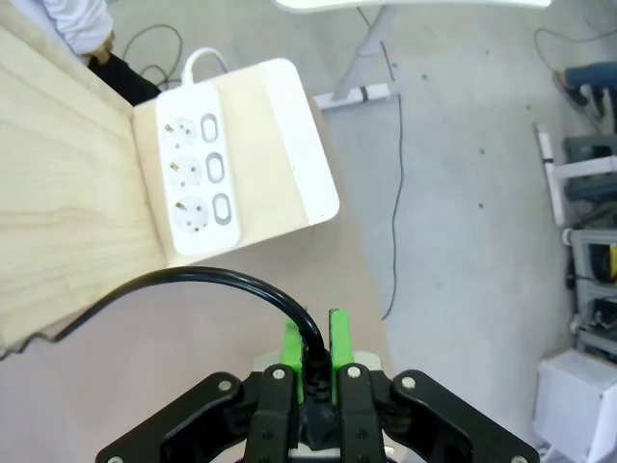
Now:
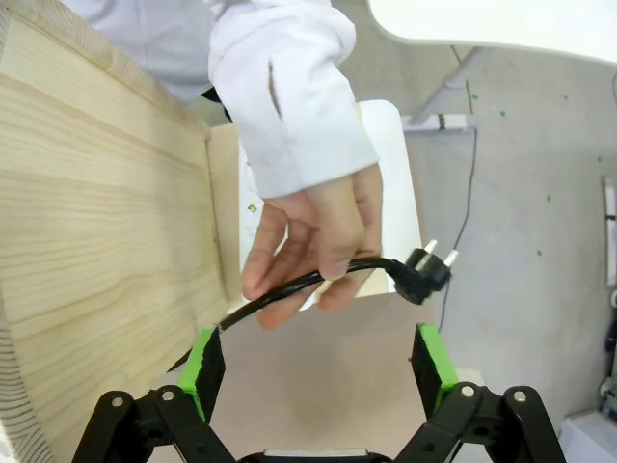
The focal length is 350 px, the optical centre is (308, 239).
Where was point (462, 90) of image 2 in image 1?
[378, 58]
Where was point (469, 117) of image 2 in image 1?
[391, 84]
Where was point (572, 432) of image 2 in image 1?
[551, 373]
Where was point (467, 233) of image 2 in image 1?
[405, 196]
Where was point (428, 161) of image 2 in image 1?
[357, 133]
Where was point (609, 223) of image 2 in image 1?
[548, 166]
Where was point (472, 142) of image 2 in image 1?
[397, 108]
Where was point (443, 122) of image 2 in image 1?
[366, 93]
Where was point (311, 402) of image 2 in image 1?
[263, 352]
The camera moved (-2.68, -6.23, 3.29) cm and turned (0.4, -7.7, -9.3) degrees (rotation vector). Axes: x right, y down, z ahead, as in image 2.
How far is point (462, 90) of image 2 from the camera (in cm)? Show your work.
In image 1: (378, 58)
Lens distortion: too large to triangulate
Depth by eye: about 126.8 cm
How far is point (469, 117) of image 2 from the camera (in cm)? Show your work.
In image 1: (391, 84)
Lens distortion: too large to triangulate
Depth by eye: about 125.7 cm
